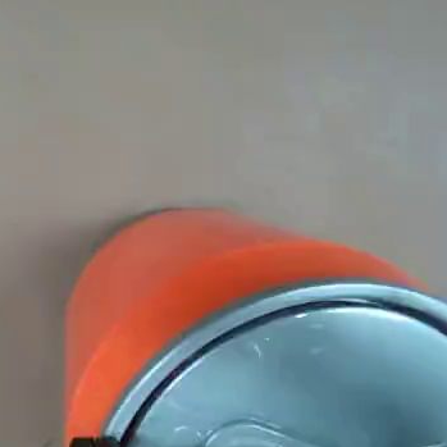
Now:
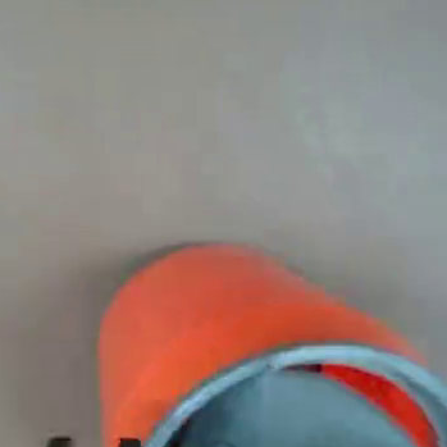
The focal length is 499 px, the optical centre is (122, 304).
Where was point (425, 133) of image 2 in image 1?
[420, 46]
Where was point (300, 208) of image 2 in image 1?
[281, 144]
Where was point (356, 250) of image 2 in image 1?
[351, 191]
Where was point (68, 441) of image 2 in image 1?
on the gripper
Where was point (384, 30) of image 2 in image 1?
out of view
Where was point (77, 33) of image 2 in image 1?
out of view
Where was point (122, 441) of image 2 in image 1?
on the gripper
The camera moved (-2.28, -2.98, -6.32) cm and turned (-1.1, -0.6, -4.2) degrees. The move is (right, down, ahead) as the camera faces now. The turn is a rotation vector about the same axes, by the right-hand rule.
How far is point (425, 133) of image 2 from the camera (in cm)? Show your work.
Match in image 1: (420, 46)
Lens distortion: small
Without the rotation = (420, 46) rotated by (1.1, 0.6, 4.2) degrees = (449, 55)
Shift in y = 55 - 133 = -78 px
Pixels from centre = 55 - 304 = -249 px
Depth = (focal length × move down - pixels from centre × move ahead) / shift = (499 × (-2.98) - (-249) × (-6.32)) / (-78) = (-1487.02 - 1573.68) / (-78) = -3060.7 / (-78) = 39.2 cm
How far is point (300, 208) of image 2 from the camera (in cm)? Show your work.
Match in image 1: (281, 144)
Lens distortion: small
Without the rotation = (281, 144) rotated by (1.1, 0.6, 4.2) degrees = (300, 145)
Shift in y = 145 - 208 = -63 px
Pixels from centre = 145 - 304 = -159 px
Depth = (focal length × move down - pixels from centre × move ahead) / shift = (499 × (-2.98) - (-159) × (-6.32)) / (-63) = (-1487.02 - 1004.88) / (-63) = -2491.9 / (-63) = 39.6 cm
